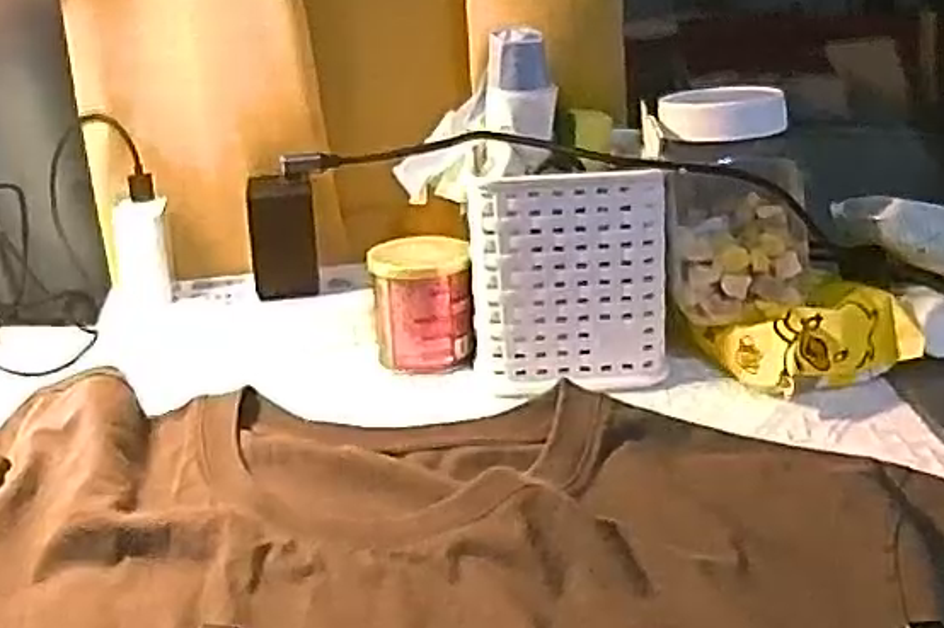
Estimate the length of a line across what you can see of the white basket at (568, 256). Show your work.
Physical span ≈ 9.5 cm
Opposite edges: (473, 283), (666, 276)
Span in the image = √((666 - 473)² + (283 - 276)²) = 193 px
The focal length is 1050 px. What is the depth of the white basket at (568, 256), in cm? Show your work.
Distance from the camera = focal length × physical span / span in the image = 1050 × 9.5 / 193 = 51.7 cm
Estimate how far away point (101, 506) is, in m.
0.40
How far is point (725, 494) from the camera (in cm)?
42.7
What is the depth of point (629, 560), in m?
0.39
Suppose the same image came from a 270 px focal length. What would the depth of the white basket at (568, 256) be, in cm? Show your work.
Distance from the camera = focal length × physical span / span in the image = 270 × 9.5 / 193 = 13.3 cm
